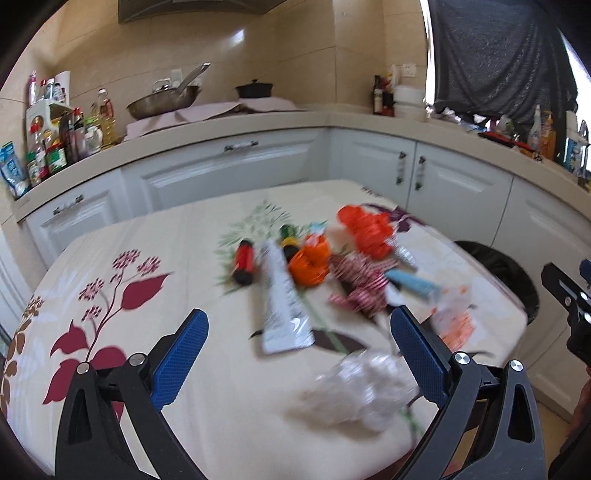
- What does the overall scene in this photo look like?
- It is a kitchen with pale cabinets running around the walls under a long worktop. In front is a table with a floral-patterned cover and a cluster of small items and crumpled plastic on it. Dark gripper jaws with blue pads reach in from the bottom edge.
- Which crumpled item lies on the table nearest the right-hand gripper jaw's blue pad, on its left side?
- A clear plastic bag
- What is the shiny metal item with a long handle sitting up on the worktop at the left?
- It is a frying pan.
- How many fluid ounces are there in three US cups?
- 24 fluid ounces
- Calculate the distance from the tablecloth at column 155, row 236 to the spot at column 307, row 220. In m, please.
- ~0.271 m.
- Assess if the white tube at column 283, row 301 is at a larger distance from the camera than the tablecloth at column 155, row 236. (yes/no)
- No.
